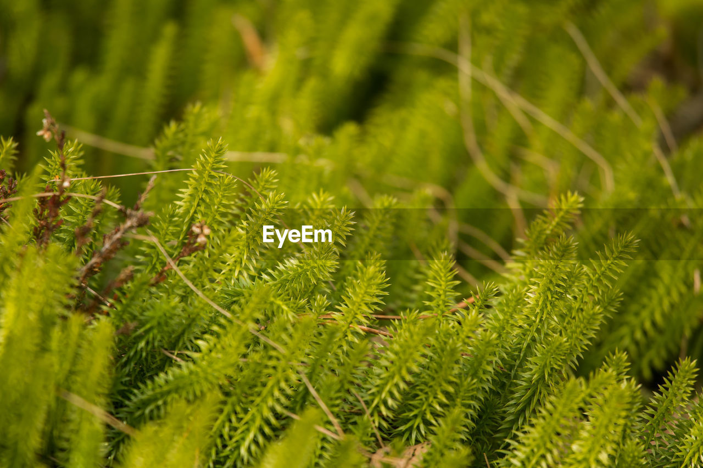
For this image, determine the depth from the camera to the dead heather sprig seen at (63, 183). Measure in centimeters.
23.1 centimeters
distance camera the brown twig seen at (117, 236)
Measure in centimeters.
22.9 centimeters
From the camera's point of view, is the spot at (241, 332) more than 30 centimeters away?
no
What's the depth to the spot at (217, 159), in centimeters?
23.8 centimeters
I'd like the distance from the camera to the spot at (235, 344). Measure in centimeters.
21.4 centimeters
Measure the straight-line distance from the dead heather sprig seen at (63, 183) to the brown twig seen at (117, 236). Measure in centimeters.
2.2 centimeters
